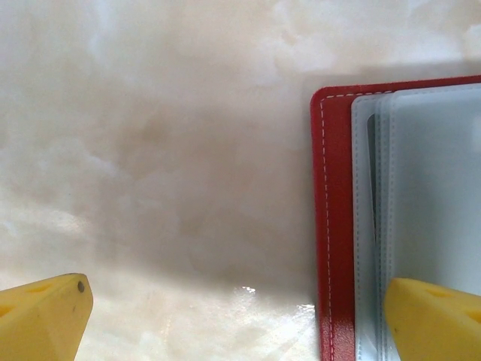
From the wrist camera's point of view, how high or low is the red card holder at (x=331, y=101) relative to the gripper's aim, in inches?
Estimate: 2.1 in up.
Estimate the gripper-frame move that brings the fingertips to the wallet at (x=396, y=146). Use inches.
That's 1.9 in right, 1.7 in up and 0.6 in forward.
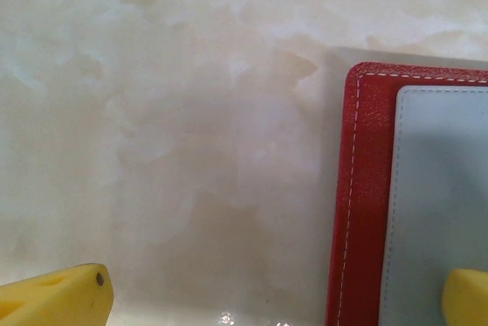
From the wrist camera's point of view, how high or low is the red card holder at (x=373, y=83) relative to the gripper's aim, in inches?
Estimate: 1.9 in up.
